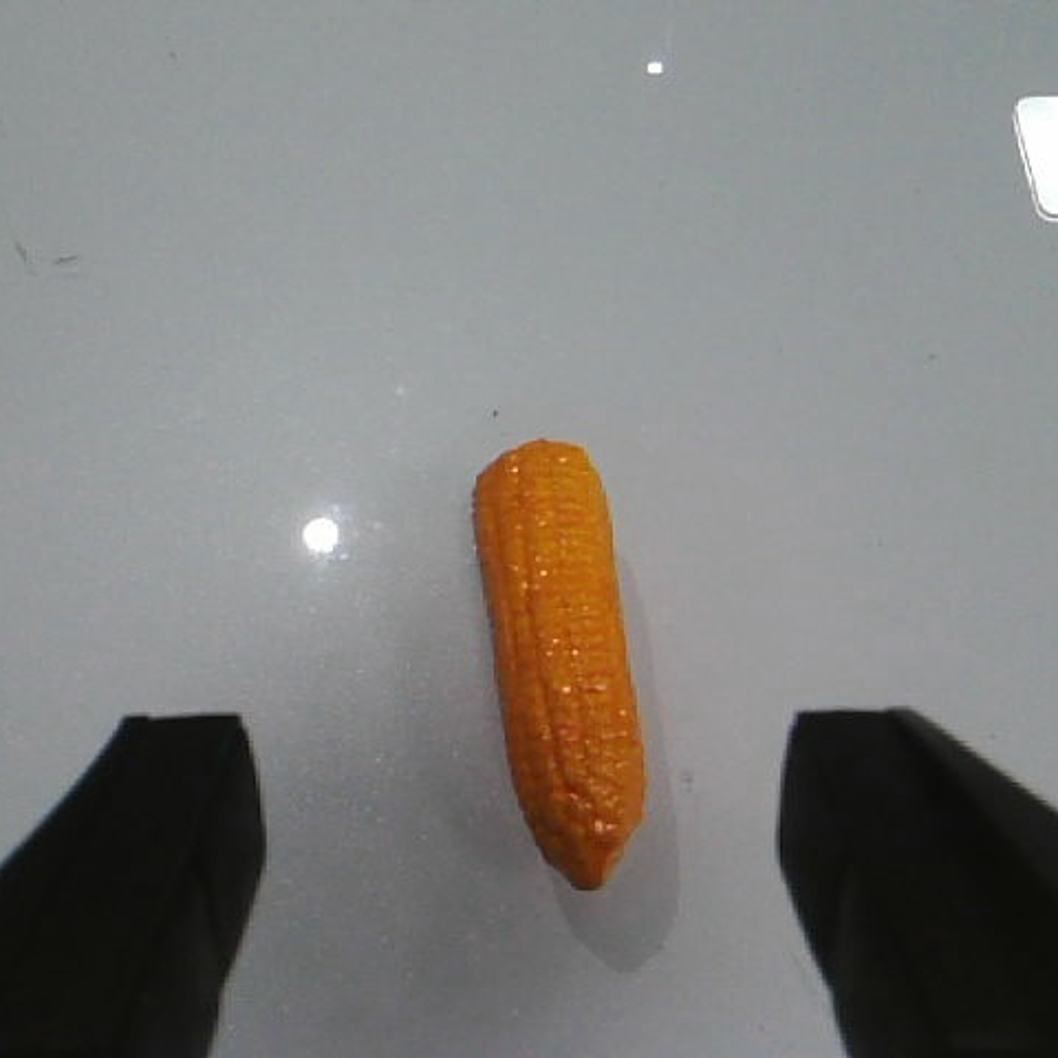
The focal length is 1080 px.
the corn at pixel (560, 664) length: 136mm
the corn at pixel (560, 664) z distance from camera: 301mm
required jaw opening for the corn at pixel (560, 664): 39mm
